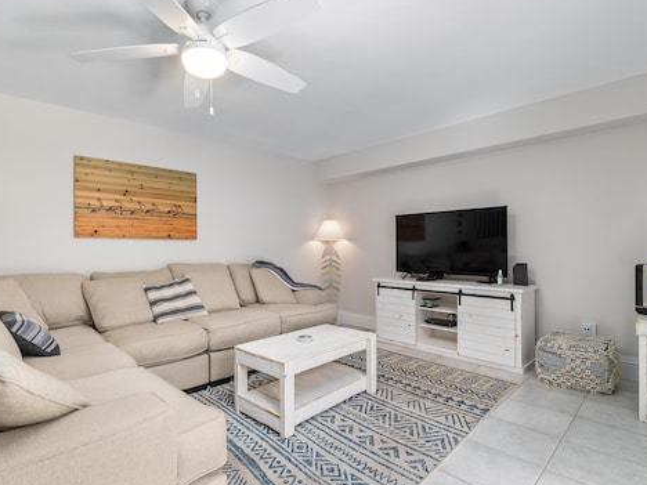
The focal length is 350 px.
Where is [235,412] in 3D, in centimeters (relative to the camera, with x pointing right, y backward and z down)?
(-59, -221, 113)

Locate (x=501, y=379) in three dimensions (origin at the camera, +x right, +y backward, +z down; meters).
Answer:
(1.41, -2.92, 1.11)

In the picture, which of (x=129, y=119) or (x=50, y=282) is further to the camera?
(x=129, y=119)

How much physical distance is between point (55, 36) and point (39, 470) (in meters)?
2.24

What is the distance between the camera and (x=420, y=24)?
199cm

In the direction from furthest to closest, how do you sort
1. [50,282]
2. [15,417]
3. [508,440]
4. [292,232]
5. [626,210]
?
[292,232], [626,210], [50,282], [508,440], [15,417]

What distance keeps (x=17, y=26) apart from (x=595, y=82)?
3.81 metres

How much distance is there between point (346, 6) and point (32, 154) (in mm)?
2651

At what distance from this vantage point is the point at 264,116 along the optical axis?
10.5ft

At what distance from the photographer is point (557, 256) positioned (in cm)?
334

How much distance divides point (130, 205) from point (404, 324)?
3010 millimetres

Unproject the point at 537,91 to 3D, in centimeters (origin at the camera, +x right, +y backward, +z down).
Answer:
(166, -297, -118)

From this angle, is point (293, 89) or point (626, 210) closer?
point (293, 89)

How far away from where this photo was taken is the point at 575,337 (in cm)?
292

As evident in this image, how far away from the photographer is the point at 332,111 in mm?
3137

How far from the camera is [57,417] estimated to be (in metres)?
0.84

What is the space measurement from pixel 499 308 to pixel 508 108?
5.81ft

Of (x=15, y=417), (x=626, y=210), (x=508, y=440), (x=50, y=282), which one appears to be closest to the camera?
(x=15, y=417)

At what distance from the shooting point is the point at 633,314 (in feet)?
9.80

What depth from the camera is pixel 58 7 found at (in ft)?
5.41

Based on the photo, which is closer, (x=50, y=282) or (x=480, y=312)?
(x=50, y=282)

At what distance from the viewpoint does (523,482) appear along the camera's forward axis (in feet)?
5.39

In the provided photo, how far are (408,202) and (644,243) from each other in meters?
2.06
